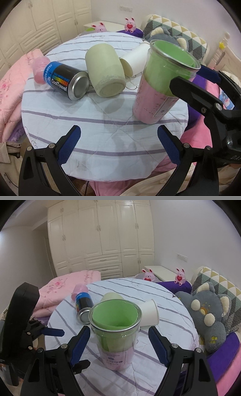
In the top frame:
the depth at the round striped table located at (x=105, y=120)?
172 mm, roughly.

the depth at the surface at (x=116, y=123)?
171 mm, roughly.

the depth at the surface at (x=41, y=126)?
152 mm, roughly.

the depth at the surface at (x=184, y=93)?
65 mm, roughly.

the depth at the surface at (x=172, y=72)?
75 mm, roughly.

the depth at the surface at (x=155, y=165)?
129 mm, roughly.

